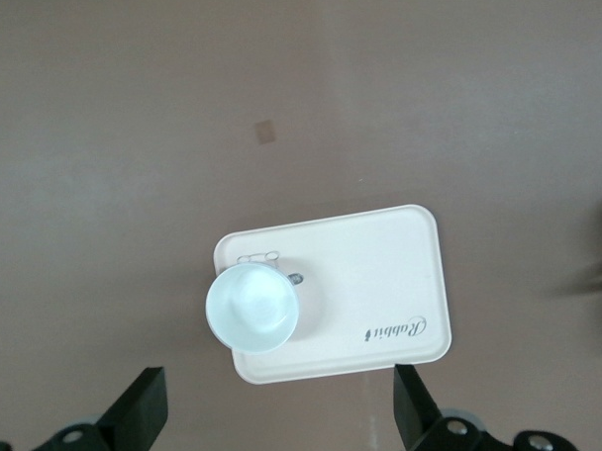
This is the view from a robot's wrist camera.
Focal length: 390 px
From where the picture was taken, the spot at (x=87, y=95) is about 542 mm away.
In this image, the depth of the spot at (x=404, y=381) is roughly 133 mm.
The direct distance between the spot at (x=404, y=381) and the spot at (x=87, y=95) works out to 581 mm.
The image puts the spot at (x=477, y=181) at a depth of 507 mm.
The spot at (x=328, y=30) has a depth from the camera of 505 mm.
